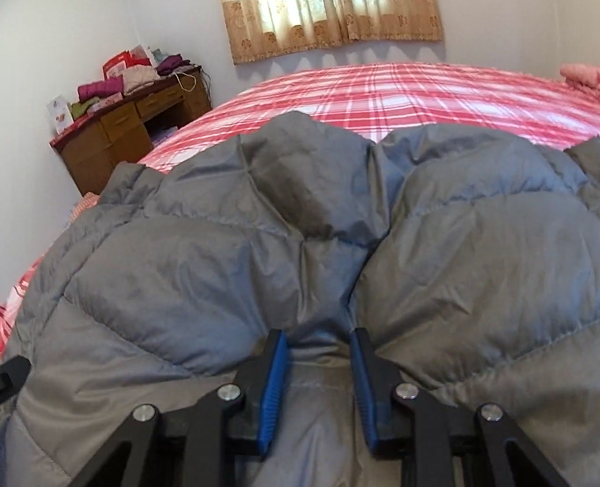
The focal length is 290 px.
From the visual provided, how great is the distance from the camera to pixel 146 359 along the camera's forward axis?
110 millimetres

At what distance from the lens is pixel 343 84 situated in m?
0.64

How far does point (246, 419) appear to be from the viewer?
65mm

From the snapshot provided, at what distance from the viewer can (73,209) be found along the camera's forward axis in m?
1.45

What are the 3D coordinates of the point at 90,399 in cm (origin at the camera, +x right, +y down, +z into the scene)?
(-10.4, 7.2, 9.4)

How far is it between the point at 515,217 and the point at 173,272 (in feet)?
0.54

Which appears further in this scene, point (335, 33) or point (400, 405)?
point (335, 33)

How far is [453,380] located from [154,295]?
0.13 metres

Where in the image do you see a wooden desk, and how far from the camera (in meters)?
(133, 126), 1.394 meters

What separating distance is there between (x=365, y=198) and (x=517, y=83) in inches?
34.18

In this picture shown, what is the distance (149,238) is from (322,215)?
10.1 centimetres

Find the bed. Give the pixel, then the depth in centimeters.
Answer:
[417, 84], 53.9 centimeters

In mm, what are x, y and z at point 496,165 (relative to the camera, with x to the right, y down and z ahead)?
(107, -46, 126)

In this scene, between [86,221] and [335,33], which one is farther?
[335,33]

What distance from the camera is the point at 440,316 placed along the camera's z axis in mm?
95

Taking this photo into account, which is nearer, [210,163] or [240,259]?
[240,259]

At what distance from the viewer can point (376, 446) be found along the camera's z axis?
0.06 meters

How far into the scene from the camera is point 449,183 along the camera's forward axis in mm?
126

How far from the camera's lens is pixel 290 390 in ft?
0.33
